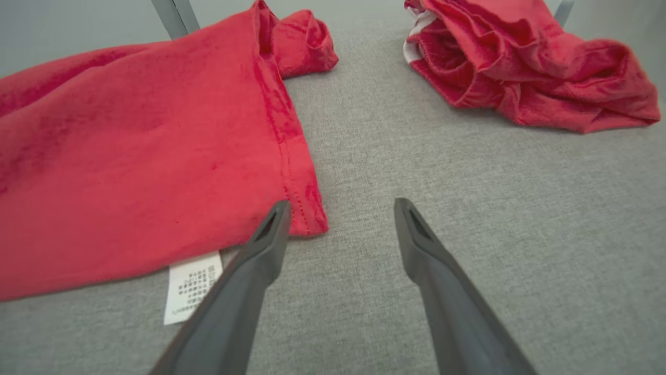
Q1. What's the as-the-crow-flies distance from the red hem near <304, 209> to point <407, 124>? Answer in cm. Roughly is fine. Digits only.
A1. 10

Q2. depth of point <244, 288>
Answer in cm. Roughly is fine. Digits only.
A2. 7

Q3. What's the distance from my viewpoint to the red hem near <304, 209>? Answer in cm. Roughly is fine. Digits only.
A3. 13

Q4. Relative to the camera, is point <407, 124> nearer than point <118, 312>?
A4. no

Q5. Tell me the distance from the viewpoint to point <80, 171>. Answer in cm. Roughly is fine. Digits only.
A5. 15

